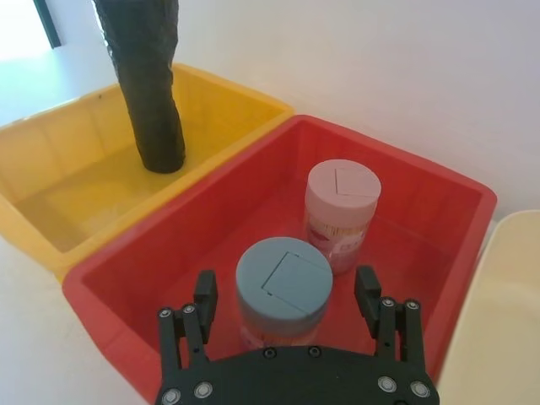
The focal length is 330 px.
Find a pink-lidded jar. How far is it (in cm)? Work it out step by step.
Location: (342, 211)
Edge pixels: (305, 206), (368, 224)
Size in pixels = √((368 − 305)² + (224 − 206)²) = 66 px
Actual size ≈ 4.4 cm
Depth = focal length × actual size / size in pixels = 330 × 4.4 / 66 = 22.0 cm
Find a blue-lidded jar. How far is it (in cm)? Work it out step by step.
Location: (283, 290)
Edge pixels: (284, 237), (284, 336)
Size in pixels = 336 − 237 = 99 px
Actual size ≈ 4.9 cm
Depth = focal length × actual size / size in pixels = 330 × 4.9 / 99 = 16.3 cm
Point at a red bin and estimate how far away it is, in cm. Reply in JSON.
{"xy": [440, 211], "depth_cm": 26.5}
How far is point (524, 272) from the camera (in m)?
0.249
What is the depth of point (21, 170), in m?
0.299
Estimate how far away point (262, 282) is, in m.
0.161
